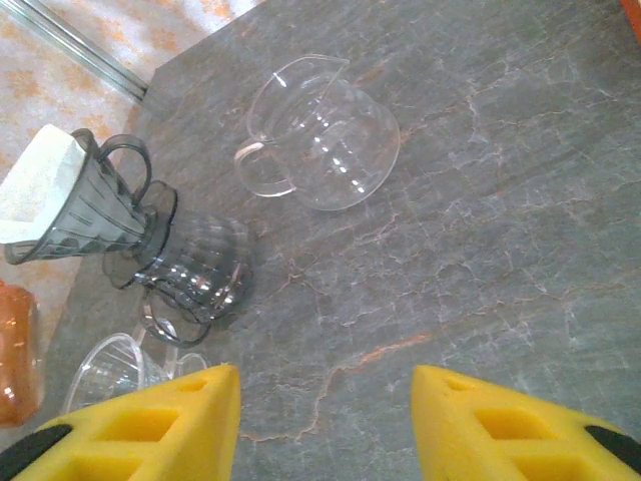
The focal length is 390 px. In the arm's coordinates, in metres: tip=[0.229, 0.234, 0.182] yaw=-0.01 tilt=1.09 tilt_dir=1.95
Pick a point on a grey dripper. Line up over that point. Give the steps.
Grey dripper: at (95, 214)
Spot straight below the gripper: (506, 422)
Gap right in the image ≈ -0.195 m
Gap up in the image ≈ 0.124 m
Image right, in the arm's axes = (cos(yaw), sin(yaw)) = (cos(-0.01), sin(-0.01)) = (1.000, -0.010)
Image up, in the arm's axes = (-sin(yaw), cos(yaw)) = (0.010, 1.000)
Move = gap right × image right + gap up × image up = -0.195 × (1.000, -0.010) + 0.124 × (0.010, 1.000) = (-0.194, 0.126) m
Goal = tip + move = (0.229, 0.234) + (-0.194, 0.126) = (0.035, 0.360) m
Distance to move = √((-0.194)² + 0.126²) = 0.231 m
Lined up already (within 0.02 m)? 0.231 ≥ 0.02, so no
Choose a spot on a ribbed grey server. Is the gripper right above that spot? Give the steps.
Ribbed grey server: at (195, 269)
Spot straight below the gripper: (506, 422)
Gap right in the image ≈ -0.204 m
Gap up in the image ≈ 0.121 m
Image right, in the arm's axes = (cos(yaw), sin(yaw)) = (cos(-0.01), sin(-0.01)) = (1.000, -0.010)
Image up, in the arm's axes = (-sin(yaw), cos(yaw)) = (0.010, 1.000)
Move = gap right × image right + gap up × image up = -0.204 × (1.000, -0.010) + 0.121 × (0.010, 1.000) = (-0.203, 0.123) m
Goal = tip + move = (0.229, 0.234) + (-0.203, 0.123) = (0.026, 0.357) m
Distance to move = √((-0.203)² + 0.123²) = 0.237 m
Lined up (within 0.02 m)? 0.237 ≥ 0.02, so no
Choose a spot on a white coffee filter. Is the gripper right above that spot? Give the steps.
White coffee filter: at (39, 184)
Spot straight below the gripper: (506, 422)
Gap right in the image ≈ -0.209 m
Gap up in the image ≈ 0.136 m
Image right, in the arm's axes = (cos(yaw), sin(yaw)) = (cos(-0.01), sin(-0.01)) = (1.000, -0.010)
Image up, in the arm's axes = (-sin(yaw), cos(yaw)) = (0.010, 1.000)
Move = gap right × image right + gap up × image up = -0.209 × (1.000, -0.010) + 0.136 × (0.010, 1.000) = (-0.208, 0.138) m
Goal = tip + move = (0.229, 0.234) + (-0.208, 0.138) = (0.021, 0.372) m
Distance to move = √((-0.208)² + 0.138²) = 0.250 m
Lined up (within 0.02 m)? 0.250 ≥ 0.02, so no
